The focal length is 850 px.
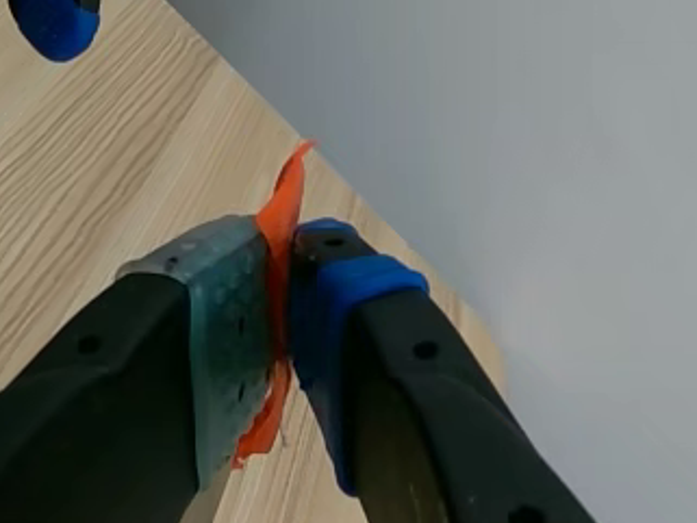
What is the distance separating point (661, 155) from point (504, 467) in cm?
69.7

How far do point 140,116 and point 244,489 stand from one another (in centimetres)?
26.1

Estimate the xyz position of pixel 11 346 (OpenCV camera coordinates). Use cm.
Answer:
(-16.7, 4.2, 42.6)

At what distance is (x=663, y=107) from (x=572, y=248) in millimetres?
149

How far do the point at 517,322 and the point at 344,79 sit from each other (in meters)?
0.291

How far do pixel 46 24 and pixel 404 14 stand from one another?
632 mm

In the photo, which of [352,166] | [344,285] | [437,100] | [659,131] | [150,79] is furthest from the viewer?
[352,166]

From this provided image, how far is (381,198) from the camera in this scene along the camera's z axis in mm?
850

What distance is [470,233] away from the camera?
2.680ft

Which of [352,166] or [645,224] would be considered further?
[352,166]

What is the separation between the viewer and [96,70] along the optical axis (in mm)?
573

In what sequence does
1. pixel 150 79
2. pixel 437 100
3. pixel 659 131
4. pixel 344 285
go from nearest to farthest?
pixel 344 285
pixel 150 79
pixel 659 131
pixel 437 100

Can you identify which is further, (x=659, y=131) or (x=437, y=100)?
(x=437, y=100)

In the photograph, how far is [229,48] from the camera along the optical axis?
889 mm

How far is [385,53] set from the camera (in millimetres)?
808

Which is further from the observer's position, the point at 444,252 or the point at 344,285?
the point at 444,252

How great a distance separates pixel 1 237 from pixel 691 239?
1.795 ft

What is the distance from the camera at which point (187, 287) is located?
10.3 centimetres

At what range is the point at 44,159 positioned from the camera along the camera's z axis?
1.641ft

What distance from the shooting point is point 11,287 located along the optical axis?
0.442 m

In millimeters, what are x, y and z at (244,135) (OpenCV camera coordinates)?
(-82, -99, 670)

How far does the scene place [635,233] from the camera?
2.433 feet

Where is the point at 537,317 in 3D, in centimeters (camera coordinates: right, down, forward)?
(17.9, 5.3, 80.6)
